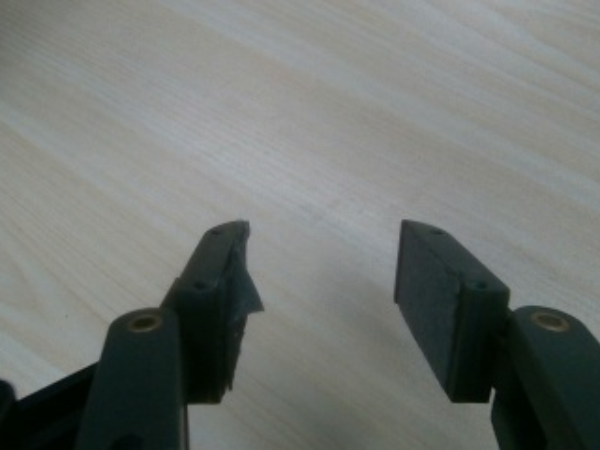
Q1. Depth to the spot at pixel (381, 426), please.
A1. Around 12.8 centimetres.

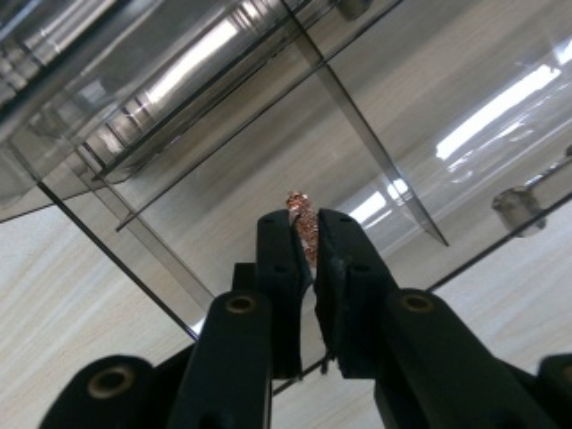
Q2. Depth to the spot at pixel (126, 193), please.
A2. Around 15.8 centimetres.

